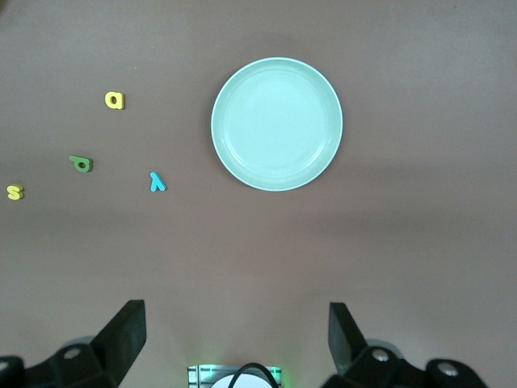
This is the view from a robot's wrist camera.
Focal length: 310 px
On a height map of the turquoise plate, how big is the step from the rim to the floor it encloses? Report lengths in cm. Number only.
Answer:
1.9
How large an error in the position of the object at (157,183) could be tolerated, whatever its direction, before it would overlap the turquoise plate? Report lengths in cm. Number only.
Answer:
10.8
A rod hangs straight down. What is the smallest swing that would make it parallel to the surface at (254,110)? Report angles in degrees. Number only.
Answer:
88
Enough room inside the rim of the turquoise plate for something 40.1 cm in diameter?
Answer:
nope
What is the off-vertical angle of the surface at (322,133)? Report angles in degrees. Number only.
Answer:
68
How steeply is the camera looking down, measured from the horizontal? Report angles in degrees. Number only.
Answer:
72
